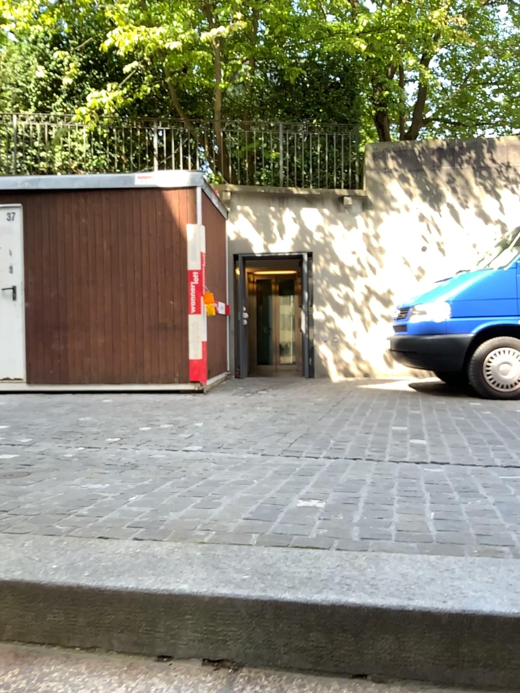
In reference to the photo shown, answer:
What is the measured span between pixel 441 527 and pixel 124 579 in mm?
905

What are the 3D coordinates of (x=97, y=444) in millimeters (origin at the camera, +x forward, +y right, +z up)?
(3404, -959, -584)

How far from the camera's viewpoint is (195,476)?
2.49 meters

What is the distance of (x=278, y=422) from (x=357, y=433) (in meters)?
0.66

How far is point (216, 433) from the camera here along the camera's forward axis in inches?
148

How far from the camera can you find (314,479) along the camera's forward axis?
2.44 metres

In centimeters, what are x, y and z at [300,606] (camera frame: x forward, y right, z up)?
(124, 8, -56)

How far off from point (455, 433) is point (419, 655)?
8.84ft

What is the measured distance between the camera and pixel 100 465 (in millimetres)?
2762

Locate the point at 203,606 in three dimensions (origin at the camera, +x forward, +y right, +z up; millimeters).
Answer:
(1284, -128, -580)

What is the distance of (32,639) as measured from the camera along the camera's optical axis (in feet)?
4.55

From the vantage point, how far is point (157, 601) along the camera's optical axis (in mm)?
1308

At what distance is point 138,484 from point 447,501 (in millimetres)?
1184

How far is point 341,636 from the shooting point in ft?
4.03

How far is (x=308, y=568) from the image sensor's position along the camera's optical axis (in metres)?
1.38

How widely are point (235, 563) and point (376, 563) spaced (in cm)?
34

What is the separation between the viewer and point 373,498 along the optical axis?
209cm

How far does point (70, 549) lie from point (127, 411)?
3384 mm
